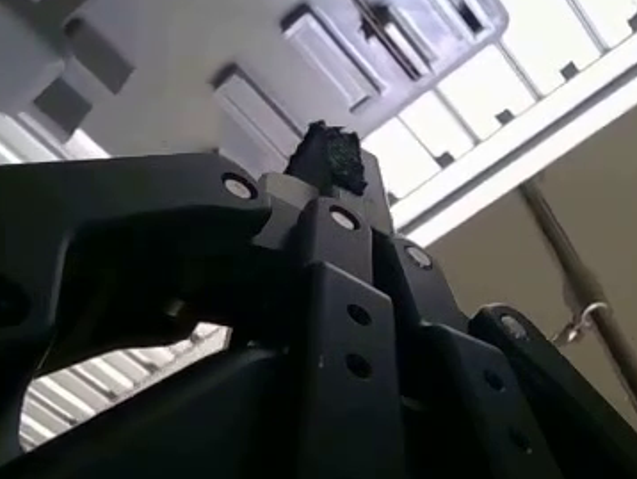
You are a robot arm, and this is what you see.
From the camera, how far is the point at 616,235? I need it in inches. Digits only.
54.6

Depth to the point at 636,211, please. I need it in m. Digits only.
1.354

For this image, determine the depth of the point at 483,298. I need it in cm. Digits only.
147.1

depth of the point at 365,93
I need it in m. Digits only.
0.350

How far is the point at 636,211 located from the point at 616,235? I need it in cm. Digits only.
6.3

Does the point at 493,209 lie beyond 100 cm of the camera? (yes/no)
Yes

